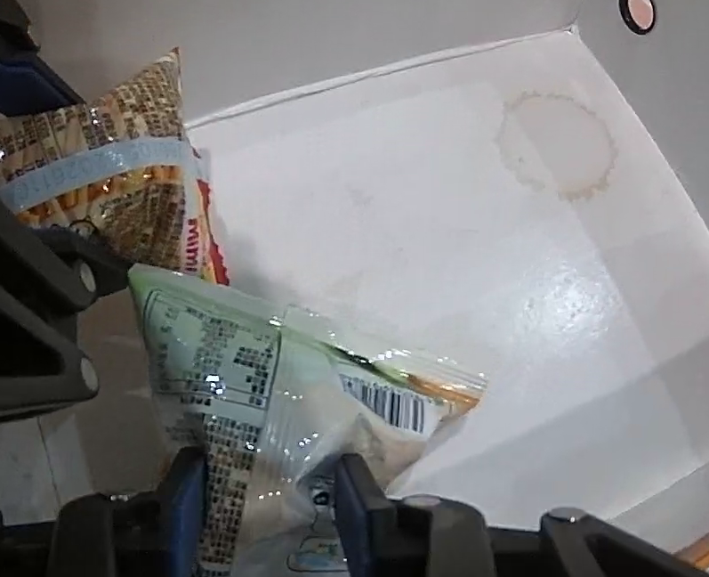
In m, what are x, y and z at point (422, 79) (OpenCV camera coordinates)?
(0.033, -0.096, 0.296)

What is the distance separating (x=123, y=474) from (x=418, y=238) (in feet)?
0.474

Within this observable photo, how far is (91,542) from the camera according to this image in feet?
0.248

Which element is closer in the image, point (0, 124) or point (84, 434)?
point (0, 124)

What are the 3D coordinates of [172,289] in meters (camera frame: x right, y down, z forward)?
(-0.045, 0.000, 0.162)

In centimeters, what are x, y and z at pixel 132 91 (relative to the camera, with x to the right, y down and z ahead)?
(-6.2, -5.7, 17.7)

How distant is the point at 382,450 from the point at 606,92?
237 mm

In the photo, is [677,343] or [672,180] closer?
[677,343]

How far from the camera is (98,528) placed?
3.14 inches

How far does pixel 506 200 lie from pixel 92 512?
22.6 cm

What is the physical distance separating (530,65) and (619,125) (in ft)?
0.170

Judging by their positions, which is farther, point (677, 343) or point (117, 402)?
point (677, 343)

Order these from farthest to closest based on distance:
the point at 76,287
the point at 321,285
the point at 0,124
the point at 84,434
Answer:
the point at 321,285
the point at 84,434
the point at 0,124
the point at 76,287

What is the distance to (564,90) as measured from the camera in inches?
11.86

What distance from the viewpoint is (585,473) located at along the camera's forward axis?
23.3cm

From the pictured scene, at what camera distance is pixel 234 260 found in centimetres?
25.6

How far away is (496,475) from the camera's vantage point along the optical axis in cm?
23.1

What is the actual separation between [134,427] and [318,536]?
11.6 cm

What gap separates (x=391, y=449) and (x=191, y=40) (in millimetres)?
169

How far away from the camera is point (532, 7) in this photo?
0.294 meters

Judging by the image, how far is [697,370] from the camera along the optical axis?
251mm

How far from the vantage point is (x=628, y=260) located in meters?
0.268

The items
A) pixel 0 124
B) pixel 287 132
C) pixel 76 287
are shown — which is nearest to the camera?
pixel 76 287
